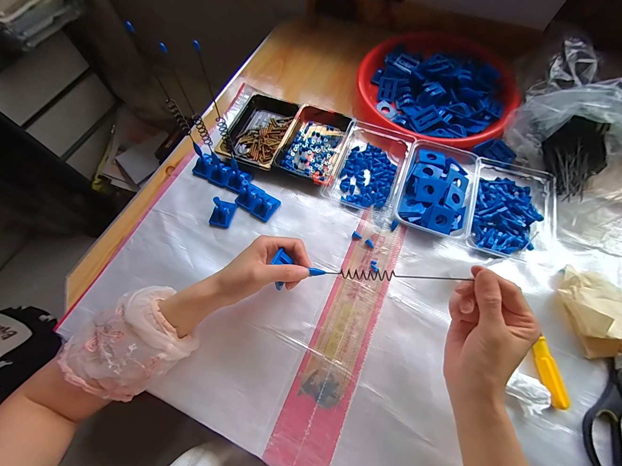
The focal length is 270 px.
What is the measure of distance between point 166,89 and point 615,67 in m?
1.330

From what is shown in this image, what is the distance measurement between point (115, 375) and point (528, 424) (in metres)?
0.477

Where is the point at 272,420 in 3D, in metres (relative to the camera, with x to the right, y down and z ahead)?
(-0.047, 0.229, 0.329)

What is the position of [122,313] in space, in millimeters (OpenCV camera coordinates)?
(-213, 91, 305)

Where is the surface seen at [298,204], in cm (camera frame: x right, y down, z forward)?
(-2.2, -4.9, 45.6)

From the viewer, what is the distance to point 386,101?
0.547 meters

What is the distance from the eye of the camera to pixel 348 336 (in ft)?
1.204

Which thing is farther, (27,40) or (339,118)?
(27,40)

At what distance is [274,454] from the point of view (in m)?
0.317

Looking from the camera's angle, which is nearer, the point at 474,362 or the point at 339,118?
the point at 474,362

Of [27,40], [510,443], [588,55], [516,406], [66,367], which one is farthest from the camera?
[27,40]

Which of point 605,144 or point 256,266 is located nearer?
point 256,266

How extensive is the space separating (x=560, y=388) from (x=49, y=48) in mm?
1354

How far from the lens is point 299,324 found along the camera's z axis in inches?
14.85

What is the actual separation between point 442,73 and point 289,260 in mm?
480

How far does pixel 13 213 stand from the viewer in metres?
1.122

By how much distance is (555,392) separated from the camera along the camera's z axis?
12.90 inches

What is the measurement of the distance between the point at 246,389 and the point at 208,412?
0.168 feet

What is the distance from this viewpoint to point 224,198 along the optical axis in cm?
46.8

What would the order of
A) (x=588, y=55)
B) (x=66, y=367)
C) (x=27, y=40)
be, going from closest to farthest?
(x=66, y=367) → (x=588, y=55) → (x=27, y=40)

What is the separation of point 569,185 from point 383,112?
332mm

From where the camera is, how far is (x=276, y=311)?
0.384 meters

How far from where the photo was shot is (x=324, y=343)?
364 millimetres
